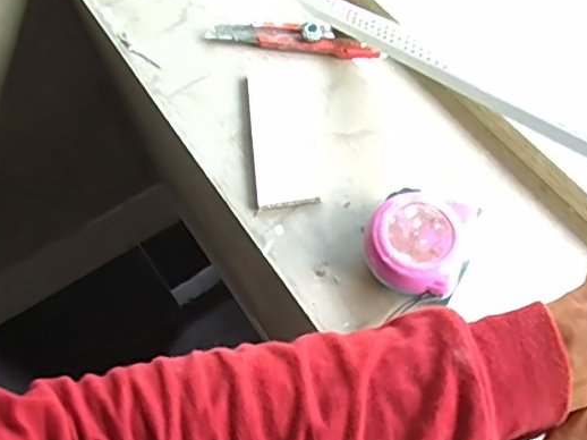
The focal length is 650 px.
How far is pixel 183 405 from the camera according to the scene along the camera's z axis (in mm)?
283

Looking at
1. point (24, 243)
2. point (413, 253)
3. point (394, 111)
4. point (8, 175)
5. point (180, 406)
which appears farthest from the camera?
point (24, 243)

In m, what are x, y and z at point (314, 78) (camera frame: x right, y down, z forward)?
(0.020, -0.136, 0.633)

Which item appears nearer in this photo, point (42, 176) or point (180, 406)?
point (180, 406)

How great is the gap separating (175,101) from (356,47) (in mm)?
185

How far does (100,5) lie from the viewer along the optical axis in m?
0.73

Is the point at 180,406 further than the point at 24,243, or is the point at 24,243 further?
the point at 24,243

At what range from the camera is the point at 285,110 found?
611 millimetres

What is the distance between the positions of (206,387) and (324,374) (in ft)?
0.17

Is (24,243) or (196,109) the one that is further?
(24,243)

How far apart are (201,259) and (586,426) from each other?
1.19 meters

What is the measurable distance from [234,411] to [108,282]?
3.891 feet

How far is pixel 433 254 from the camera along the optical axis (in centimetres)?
48.7

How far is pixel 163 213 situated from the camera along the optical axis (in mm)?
1329

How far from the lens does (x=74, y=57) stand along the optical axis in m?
0.89

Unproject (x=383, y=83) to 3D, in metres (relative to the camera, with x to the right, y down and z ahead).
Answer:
(0.088, -0.133, 0.639)

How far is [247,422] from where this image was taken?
0.28 meters

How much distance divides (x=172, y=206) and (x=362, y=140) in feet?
2.58

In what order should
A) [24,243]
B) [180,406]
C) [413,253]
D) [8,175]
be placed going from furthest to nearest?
[24,243], [8,175], [413,253], [180,406]

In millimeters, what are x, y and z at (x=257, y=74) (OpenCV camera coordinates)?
(-35, -143, 644)

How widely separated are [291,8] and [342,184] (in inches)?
9.30

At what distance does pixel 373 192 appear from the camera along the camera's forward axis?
1.869 feet

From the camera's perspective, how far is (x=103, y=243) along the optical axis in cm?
130.6
